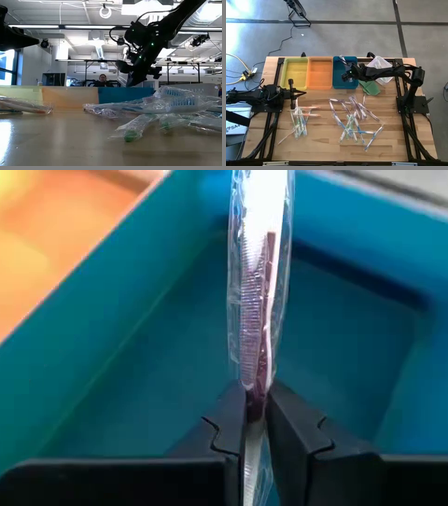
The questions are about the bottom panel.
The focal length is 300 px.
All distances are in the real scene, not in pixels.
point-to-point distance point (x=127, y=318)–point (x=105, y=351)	2.5 cm
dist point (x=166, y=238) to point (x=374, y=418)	16.7 cm
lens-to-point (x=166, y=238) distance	19.6 cm
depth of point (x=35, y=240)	25.4 cm
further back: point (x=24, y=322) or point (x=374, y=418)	point (x=374, y=418)
